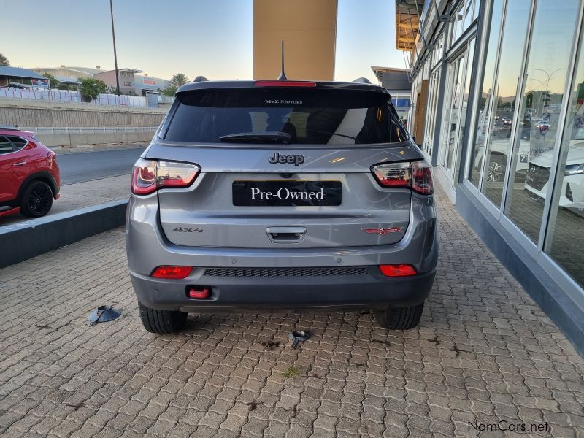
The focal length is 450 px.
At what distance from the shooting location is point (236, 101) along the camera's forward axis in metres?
2.87

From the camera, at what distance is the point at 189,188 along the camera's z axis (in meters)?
2.62

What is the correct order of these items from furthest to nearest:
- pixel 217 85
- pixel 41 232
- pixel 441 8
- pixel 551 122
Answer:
pixel 441 8 → pixel 41 232 → pixel 551 122 → pixel 217 85

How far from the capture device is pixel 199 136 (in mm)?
2771

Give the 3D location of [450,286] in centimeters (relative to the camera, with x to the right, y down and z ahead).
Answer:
(159, 68, 455)

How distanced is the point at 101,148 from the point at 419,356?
26.0 m

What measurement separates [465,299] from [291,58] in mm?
9252

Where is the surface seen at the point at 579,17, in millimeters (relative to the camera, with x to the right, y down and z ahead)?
(2437, -1702, 3842)

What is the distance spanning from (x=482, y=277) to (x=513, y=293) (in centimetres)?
48

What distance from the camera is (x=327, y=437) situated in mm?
2357

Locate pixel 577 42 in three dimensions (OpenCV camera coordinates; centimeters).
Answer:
(245, -151, 389)

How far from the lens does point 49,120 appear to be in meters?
32.2

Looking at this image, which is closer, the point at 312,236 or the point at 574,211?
the point at 312,236

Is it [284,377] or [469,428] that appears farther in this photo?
[284,377]

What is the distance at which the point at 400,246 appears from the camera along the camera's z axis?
2.69 m

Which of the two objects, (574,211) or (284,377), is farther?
(574,211)

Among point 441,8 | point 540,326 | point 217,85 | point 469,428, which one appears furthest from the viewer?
point 441,8

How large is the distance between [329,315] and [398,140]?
1684mm

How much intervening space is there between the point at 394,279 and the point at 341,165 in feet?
2.47

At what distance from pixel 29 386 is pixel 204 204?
1597 millimetres

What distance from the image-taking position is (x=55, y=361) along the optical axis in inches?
122

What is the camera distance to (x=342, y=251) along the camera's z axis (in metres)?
2.64

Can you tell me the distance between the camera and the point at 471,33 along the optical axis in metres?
8.72
